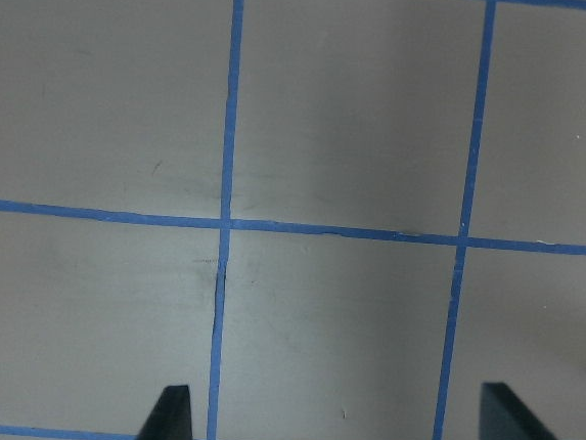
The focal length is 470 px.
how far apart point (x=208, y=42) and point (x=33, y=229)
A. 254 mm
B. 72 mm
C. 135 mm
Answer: A.
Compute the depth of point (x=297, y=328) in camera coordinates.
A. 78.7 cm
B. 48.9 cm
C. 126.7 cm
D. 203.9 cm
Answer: B.
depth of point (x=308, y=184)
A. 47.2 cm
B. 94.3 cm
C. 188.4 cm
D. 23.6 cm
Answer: A.
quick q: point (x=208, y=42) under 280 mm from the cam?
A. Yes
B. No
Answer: B.
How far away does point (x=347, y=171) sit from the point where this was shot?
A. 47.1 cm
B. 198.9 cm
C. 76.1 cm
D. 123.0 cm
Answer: A.
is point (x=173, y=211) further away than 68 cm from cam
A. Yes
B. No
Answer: B.
